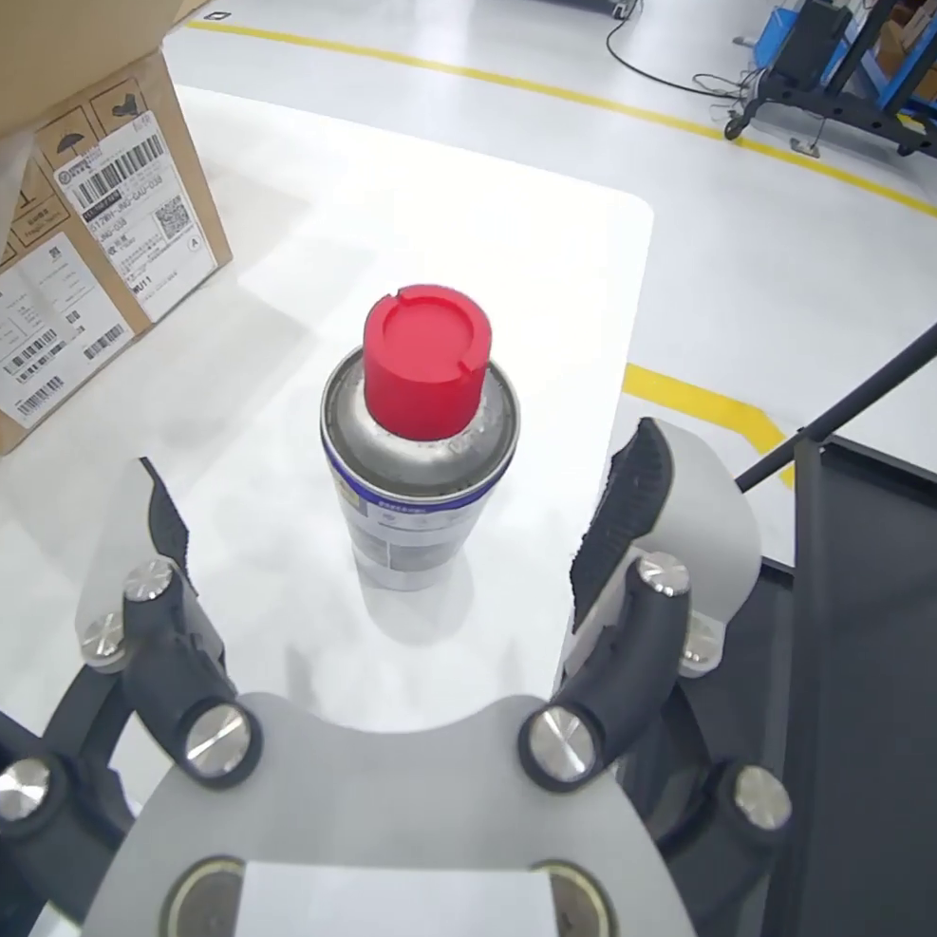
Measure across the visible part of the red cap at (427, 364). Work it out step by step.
Actual size ≈ 4.2 cm
Endpoints: (427, 285), (427, 440)
Apparent size = 440 - 285 = 155 px
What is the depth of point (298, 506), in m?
0.29
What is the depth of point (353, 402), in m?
0.14
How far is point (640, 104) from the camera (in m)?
1.83
